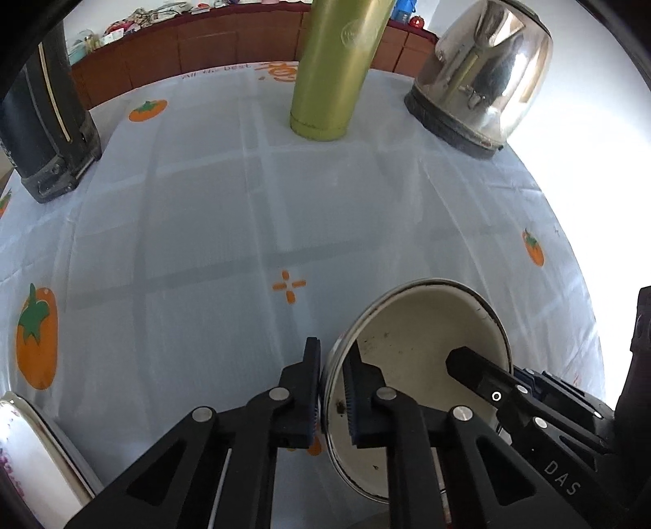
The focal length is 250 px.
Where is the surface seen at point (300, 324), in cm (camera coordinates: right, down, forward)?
(-1.6, 2.6, 14.6)

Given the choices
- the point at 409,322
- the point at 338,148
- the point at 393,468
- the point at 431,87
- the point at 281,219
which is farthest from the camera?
the point at 431,87

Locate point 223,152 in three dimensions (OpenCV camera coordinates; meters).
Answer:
(-0.091, -0.112, 0.185)

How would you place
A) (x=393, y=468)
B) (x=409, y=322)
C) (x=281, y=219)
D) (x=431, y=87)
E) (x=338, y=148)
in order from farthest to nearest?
(x=431, y=87), (x=338, y=148), (x=281, y=219), (x=409, y=322), (x=393, y=468)

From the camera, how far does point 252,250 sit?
0.157 m

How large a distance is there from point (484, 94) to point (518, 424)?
0.334 metres

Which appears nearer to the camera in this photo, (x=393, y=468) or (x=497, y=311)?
(x=393, y=468)

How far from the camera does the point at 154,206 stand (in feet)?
0.505

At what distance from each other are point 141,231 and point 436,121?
33.9 cm

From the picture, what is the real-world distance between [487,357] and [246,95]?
0.340 metres

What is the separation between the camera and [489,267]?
19.5 centimetres

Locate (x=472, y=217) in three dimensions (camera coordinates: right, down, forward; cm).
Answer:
(14.5, -6.2, 21.4)

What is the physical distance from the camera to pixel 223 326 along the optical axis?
5.36 inches

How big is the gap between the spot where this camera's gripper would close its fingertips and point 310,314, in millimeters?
25

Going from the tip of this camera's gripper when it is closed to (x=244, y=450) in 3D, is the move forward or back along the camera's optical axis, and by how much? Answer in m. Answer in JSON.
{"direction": "back", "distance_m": 0.079}

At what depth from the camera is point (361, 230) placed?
0.179 metres

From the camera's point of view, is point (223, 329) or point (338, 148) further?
point (338, 148)

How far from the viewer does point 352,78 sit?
0.155 m

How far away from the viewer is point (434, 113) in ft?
0.805

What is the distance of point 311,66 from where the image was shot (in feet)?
0.470

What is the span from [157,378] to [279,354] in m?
0.079

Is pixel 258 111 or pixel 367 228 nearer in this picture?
pixel 367 228

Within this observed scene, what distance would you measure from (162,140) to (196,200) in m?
0.105

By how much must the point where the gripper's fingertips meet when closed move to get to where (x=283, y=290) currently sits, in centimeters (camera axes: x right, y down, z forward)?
(-2.7, -2.8, 2.1)

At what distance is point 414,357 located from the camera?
5.13 inches

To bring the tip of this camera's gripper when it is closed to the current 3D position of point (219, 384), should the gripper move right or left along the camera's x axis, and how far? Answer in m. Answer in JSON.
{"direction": "left", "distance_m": 0.061}

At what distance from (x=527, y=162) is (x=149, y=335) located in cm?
58.3
